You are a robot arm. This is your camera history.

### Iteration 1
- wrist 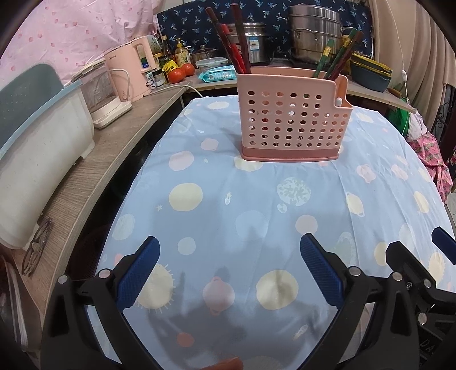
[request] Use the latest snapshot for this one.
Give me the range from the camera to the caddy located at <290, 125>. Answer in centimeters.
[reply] 23.5 cm
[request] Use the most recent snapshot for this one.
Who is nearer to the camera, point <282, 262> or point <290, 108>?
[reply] point <282, 262>

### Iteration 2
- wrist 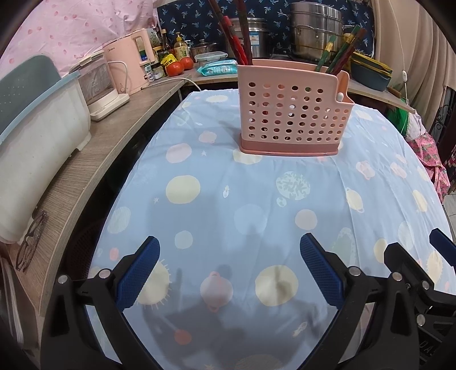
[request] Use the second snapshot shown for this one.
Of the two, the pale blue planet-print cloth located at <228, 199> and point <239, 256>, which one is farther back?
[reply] the pale blue planet-print cloth located at <228, 199>
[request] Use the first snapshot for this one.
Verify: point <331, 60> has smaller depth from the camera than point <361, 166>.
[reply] no
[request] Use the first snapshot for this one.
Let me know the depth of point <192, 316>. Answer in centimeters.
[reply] 14.6 cm
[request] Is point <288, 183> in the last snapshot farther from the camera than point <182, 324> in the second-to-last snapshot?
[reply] yes
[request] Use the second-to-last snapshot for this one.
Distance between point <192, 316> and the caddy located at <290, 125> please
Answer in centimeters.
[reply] 27.8 cm
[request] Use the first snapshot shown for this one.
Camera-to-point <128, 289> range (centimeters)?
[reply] 6.4 cm
